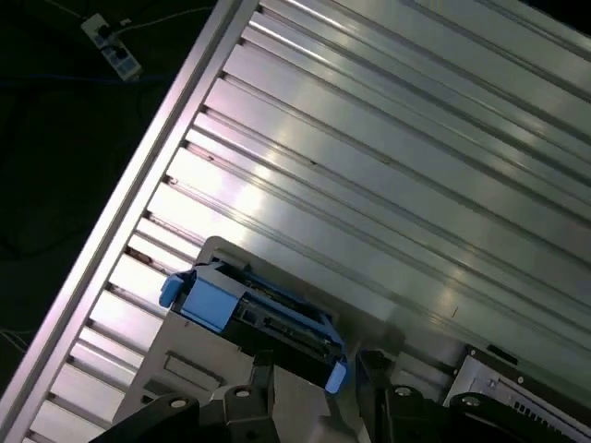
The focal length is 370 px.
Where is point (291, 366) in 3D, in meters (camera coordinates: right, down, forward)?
(-0.001, 0.080, 0.207)

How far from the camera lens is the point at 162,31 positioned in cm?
121.0

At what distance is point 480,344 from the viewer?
0.368 m

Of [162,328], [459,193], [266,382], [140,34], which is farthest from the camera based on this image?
[140,34]

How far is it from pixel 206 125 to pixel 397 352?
0.968ft

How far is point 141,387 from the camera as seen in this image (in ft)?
1.132

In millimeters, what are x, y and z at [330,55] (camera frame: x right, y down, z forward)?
(38, -175, 376)

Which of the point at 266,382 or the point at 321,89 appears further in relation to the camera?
the point at 321,89

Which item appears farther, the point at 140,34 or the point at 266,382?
the point at 140,34

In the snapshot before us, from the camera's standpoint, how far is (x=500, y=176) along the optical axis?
0.376 metres

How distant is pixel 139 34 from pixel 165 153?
1.081 m

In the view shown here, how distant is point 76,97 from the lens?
1187mm

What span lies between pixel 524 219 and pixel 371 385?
0.329 m

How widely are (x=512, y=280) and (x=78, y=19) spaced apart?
1.439m

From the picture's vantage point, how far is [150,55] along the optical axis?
47.42 inches

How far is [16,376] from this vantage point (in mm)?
351

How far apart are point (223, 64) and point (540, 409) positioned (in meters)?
0.407

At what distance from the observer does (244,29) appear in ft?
1.222

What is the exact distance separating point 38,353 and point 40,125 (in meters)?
1.101

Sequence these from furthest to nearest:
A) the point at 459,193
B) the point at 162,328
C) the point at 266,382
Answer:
the point at 459,193 > the point at 162,328 > the point at 266,382

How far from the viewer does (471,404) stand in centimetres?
11.0

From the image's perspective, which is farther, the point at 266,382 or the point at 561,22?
the point at 561,22

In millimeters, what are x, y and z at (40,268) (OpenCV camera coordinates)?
(-819, 138, 1174)
